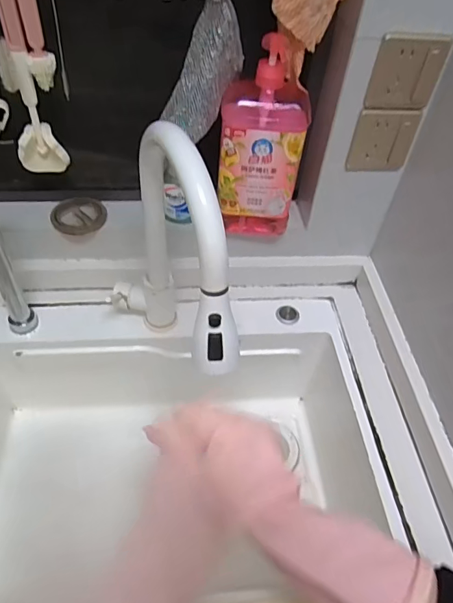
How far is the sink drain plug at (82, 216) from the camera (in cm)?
71.2
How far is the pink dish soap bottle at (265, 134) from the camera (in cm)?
65.1
